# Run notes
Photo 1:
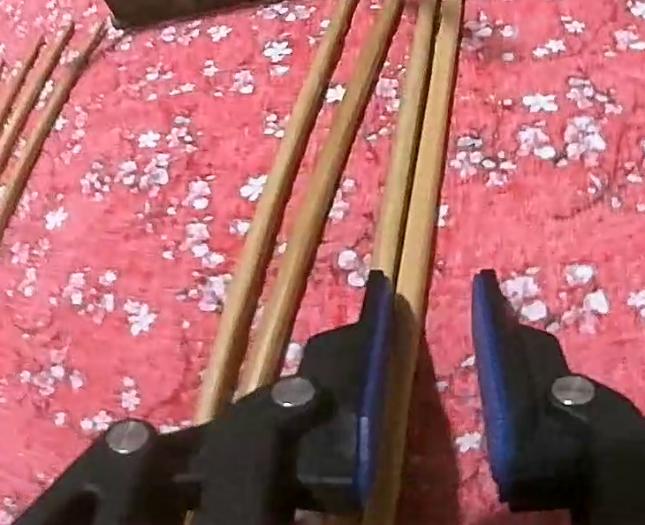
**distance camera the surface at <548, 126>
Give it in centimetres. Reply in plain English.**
The depth is 14.7 centimetres.

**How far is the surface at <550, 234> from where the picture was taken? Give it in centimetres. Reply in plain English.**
Maybe 13.2 centimetres.

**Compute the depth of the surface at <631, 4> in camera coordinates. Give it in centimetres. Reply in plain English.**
Maybe 15.9 centimetres.

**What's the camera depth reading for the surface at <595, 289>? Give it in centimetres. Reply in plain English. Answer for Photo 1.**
It's 12.1 centimetres away.

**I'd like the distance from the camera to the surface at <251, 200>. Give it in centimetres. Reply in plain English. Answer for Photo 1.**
17.1 centimetres from the camera.

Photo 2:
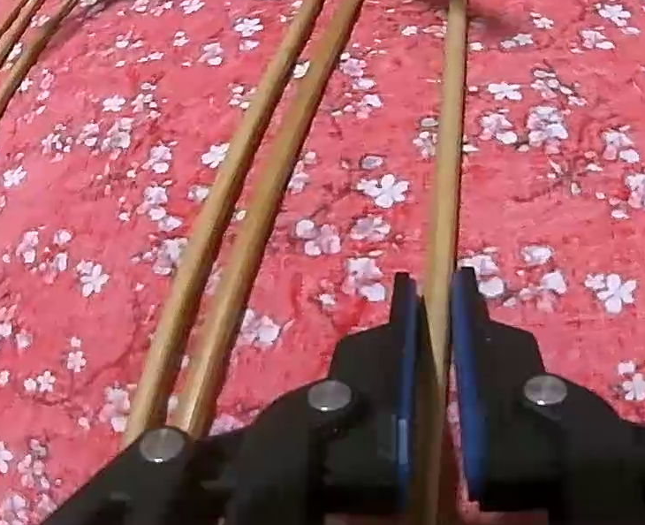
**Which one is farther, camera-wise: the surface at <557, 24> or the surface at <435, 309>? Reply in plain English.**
the surface at <557, 24>

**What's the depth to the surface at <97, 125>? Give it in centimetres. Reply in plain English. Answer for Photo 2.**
Maybe 18.9 centimetres.

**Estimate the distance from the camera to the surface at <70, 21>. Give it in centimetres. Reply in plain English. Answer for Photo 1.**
Approximately 28.1 centimetres.

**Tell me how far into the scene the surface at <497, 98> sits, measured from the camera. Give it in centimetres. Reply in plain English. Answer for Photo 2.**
Close to 15.7 centimetres.

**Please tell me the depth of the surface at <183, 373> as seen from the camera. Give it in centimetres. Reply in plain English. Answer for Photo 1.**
Roughly 15.1 centimetres.

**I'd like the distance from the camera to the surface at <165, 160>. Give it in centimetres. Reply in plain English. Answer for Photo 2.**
Maybe 17.4 centimetres.

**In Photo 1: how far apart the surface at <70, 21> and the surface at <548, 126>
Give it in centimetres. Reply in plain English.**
My estimate is 27.9 centimetres.

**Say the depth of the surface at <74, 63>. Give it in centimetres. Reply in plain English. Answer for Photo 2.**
Close to 21.7 centimetres.

